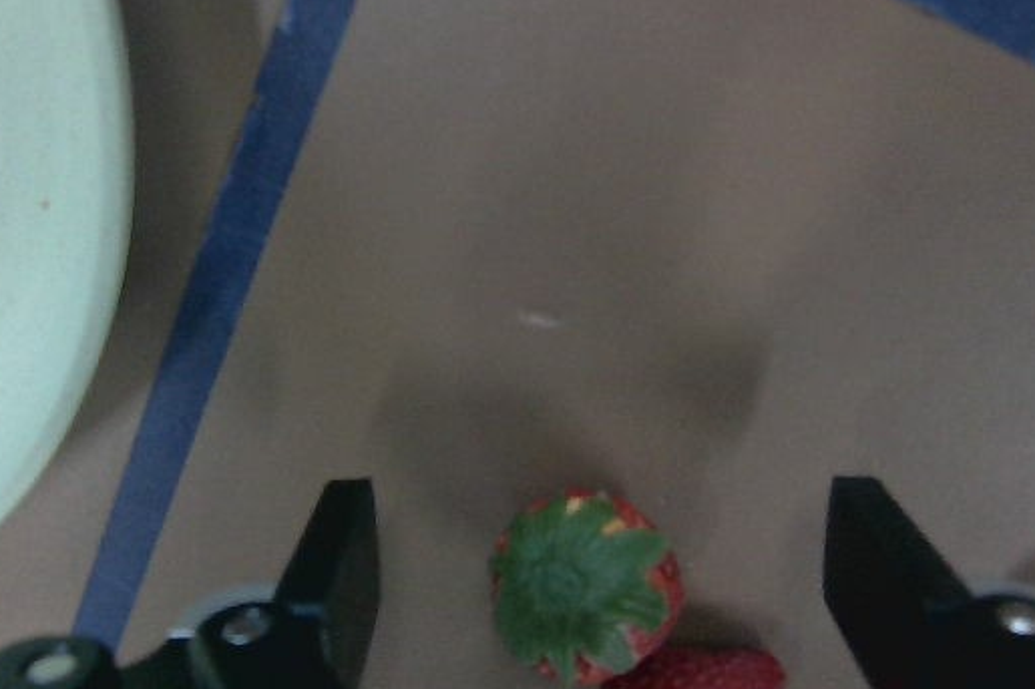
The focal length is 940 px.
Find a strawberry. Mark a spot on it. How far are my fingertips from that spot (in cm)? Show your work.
Where the fingertips would meet: pixel (600, 527), depth ≈ 15.9 cm
Strawberry: pixel (585, 579), depth ≈ 14.1 cm
Ahead = object depth - fingertip depth = 14.1 - 15.9 = -1.8 cm
Right of the fingertips ≈ -0.4 cm
Down from the fingertips ≈ 0.3 cm
Distance = √(ahead² + right² + down²) = √((-1.8)² + (-0.4)² + 0.3²) = 1.9 cm
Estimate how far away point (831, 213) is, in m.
0.144
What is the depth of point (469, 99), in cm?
14.1
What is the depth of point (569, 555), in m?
0.143
